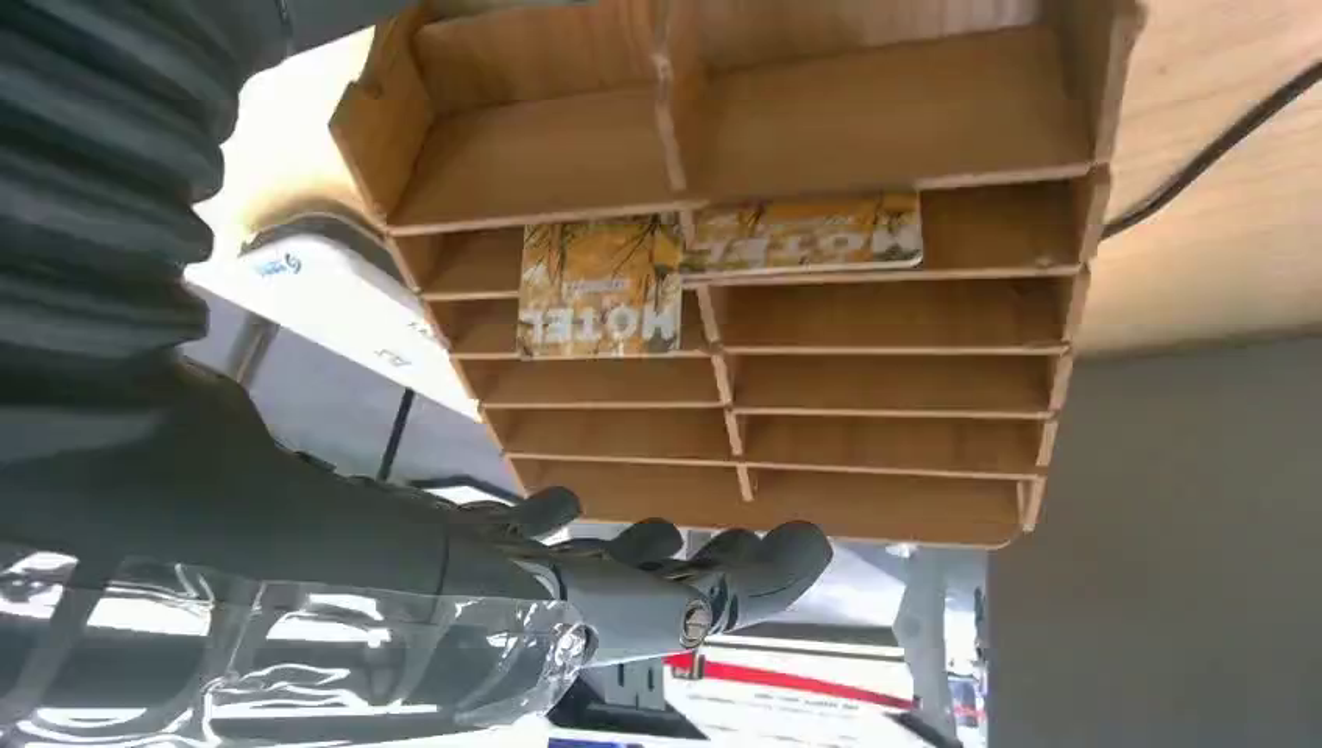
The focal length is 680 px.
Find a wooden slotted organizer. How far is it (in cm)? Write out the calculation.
Position in the image: (851, 401)
Endpoints: (406, 273), (1087, 273)
Apparent size = 1087 - 406 = 681 px
Real size ~ 20.7 cm
Distance from the camera = focal length * real size / apparent size = 680 * 20.7 / 681 = 20.7 cm
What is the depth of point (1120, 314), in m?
0.349
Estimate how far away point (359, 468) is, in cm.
342.4
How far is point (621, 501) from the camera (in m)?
0.303
